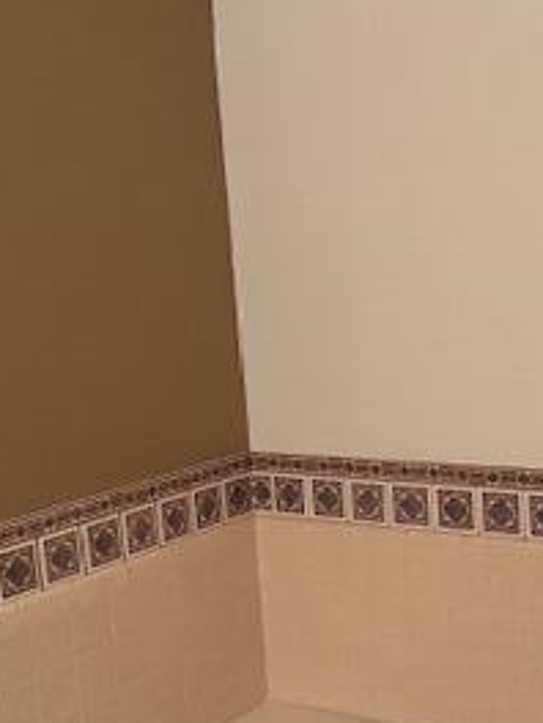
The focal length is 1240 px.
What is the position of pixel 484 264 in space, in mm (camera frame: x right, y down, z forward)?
(409, -186, 2367)

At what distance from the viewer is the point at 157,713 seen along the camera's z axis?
252cm

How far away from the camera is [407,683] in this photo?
2.57 metres

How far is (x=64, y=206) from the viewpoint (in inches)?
92.9

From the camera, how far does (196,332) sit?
2626 mm

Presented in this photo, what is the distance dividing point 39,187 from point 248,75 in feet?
1.88

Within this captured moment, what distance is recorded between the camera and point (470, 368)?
2.41 meters

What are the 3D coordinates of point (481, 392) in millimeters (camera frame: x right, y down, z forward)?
(412, 63, 2404)

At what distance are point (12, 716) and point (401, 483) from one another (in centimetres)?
88

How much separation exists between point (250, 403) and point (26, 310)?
638 mm

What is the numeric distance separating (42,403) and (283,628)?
82 centimetres

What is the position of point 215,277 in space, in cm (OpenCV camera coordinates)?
(-12, -18, 268)

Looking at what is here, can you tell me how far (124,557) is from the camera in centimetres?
246

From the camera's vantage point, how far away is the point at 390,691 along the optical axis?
2.60m

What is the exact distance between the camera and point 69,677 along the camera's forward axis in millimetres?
2348

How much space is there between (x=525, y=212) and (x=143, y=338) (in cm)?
79

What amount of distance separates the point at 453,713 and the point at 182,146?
130 centimetres

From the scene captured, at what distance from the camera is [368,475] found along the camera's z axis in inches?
101
